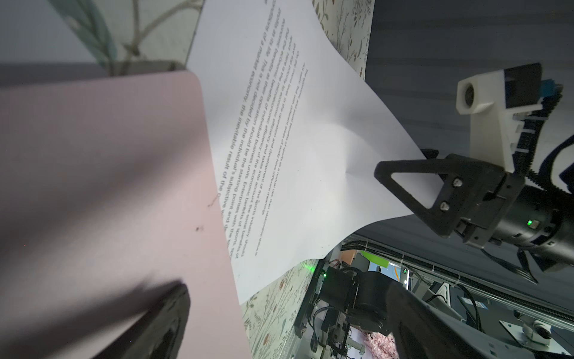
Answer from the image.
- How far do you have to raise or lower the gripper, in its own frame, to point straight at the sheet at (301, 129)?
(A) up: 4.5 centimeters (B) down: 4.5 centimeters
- A
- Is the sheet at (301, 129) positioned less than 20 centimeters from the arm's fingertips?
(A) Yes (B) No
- A
